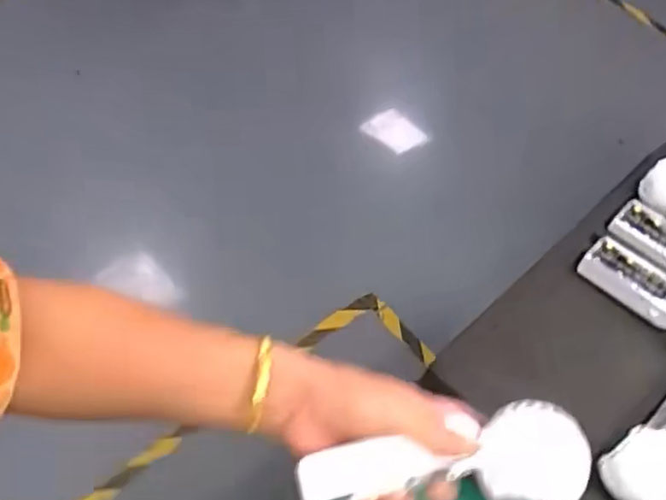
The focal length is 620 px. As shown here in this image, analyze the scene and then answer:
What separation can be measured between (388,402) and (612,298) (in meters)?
0.391

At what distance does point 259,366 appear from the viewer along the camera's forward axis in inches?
14.52

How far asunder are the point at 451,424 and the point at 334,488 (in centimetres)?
7.7

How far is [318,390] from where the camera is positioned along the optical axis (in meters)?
0.374

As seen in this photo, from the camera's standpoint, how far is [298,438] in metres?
0.368

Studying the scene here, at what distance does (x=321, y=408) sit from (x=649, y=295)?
43.4 centimetres

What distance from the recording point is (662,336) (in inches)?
25.28

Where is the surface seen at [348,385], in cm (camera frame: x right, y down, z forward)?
(0.9, 8.3, 37.4)

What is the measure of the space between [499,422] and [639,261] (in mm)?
381

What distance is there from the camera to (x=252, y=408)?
36.8 cm

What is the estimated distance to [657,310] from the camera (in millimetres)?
634

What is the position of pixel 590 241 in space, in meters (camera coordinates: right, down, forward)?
(0.277, -0.006, 0.693)

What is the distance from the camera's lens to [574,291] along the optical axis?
67.7 cm

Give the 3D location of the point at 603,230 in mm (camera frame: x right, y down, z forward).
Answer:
(298, -19, 710)

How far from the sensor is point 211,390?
366 millimetres

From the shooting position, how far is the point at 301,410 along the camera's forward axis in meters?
0.370
